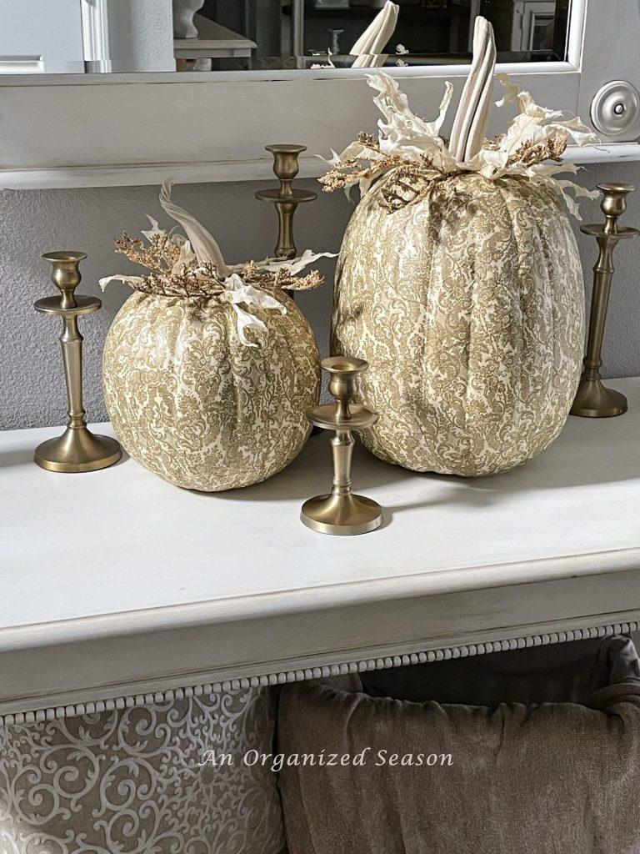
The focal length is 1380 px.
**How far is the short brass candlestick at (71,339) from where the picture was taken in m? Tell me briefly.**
Estimated at 1.41 meters.

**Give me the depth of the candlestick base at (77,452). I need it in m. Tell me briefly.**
1.44 meters.

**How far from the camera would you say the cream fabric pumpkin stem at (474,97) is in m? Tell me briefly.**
I'd say 1.31 meters.

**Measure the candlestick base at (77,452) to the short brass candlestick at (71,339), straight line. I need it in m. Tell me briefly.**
Approximately 0.12 meters.

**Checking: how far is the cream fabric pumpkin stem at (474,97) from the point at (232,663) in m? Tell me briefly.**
It's about 0.58 meters.

